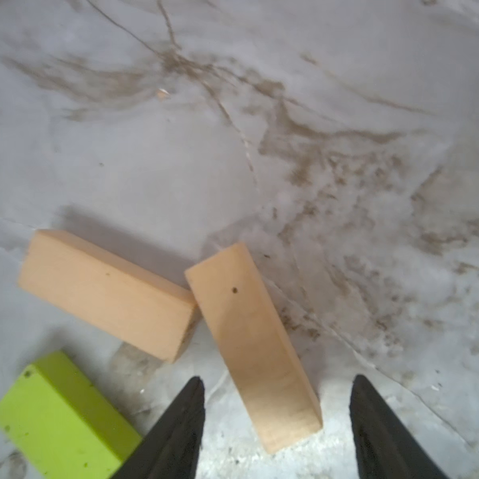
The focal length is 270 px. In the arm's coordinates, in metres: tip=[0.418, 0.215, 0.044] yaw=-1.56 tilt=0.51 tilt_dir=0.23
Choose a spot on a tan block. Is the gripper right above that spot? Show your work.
Tan block: pixel (253, 331)
Where the gripper would land: (278, 376)
Offset right in the image ≈ -0.010 m
Offset up in the image ≈ 0.016 m
Image right, in the arm's axes = (cos(yaw), sin(yaw)) = (cos(-1.56), sin(-1.56)) = (0.011, -1.000)
Image up, in the arm's axes = (-sin(yaw), cos(yaw)) = (1.000, 0.011)
Move = offset right × image right + offset up × image up = -0.010 × (0.011, -1.000) + 0.016 × (1.000, 0.011) = (0.016, 0.010) m
Goal = tip + move = (0.418, 0.215) + (0.016, 0.010) = (0.434, 0.225) m
Length of the move = √(0.016² + 0.010²) = 0.019 m
Lined up (within 0.02 m)? 0.019 < 0.02, so yes
